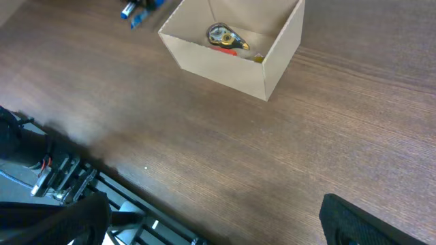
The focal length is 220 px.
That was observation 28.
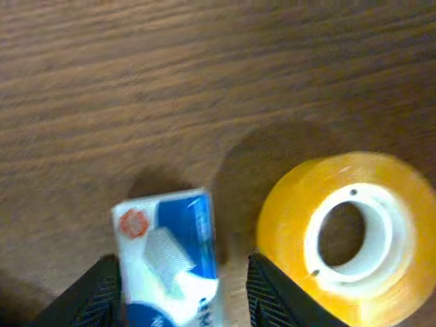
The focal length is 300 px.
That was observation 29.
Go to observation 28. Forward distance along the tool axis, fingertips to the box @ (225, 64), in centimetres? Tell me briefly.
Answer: Something like 27.1 cm.
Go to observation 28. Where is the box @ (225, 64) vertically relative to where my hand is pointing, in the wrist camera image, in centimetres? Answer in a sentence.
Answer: Shift 1.0 cm up to line up.
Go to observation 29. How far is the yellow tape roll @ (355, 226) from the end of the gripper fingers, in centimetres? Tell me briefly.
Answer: Estimated at 6.7 cm.
